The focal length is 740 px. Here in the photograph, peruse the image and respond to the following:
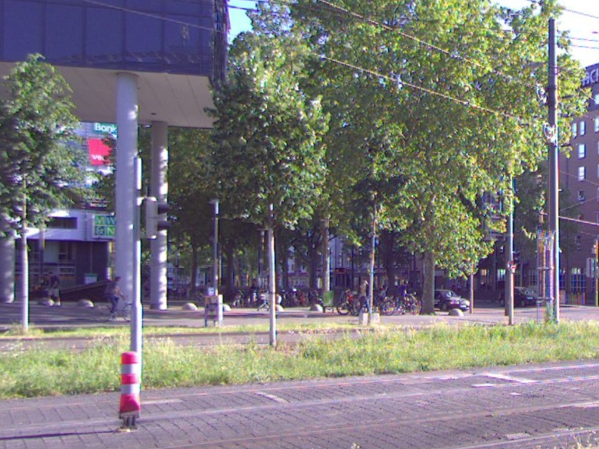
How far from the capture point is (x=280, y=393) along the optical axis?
10.8 m

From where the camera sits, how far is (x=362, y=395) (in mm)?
10154

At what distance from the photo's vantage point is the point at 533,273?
22442 mm

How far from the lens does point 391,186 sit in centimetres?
2900

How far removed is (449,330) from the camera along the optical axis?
1963cm

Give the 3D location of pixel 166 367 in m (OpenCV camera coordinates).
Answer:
(-2.04, 2.21, 12.46)

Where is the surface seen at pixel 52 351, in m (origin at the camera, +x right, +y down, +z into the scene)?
(-4.29, 2.21, 14.45)

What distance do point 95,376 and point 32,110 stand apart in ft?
47.0

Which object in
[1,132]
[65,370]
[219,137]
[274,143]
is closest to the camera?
[65,370]

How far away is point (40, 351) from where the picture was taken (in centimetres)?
1443

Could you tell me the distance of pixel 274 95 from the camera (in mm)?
16216

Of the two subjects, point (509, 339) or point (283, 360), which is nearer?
point (283, 360)

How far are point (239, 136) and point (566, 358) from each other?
804cm

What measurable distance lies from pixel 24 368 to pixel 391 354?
640 cm

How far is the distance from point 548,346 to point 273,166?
7.10 metres

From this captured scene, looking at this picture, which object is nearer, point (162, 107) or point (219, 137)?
point (219, 137)

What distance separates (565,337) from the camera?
1851cm

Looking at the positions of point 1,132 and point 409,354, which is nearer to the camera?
point 409,354

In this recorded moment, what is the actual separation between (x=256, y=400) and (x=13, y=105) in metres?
17.8

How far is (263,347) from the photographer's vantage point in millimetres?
14716

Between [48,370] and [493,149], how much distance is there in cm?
2658

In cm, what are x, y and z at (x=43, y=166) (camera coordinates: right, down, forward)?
(-775, -167, 2568)

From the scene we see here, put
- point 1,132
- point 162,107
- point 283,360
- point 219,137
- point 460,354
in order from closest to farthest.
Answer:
point 283,360
point 460,354
point 219,137
point 1,132
point 162,107
